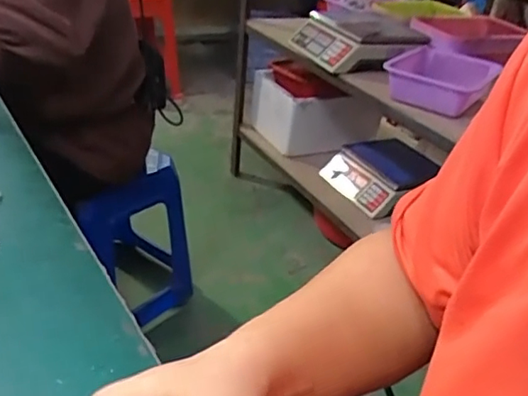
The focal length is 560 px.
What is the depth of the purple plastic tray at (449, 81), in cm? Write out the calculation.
Opposite edges: (383, 65), (488, 92)
Real size: about 24.3 cm
Size in the image = sqrt((488 - 383)^2 + (92 - 65)^2) = 108 px
Depth = focal length * real size / size in the image = 560 * 24.3 / 108 = 126.0 cm
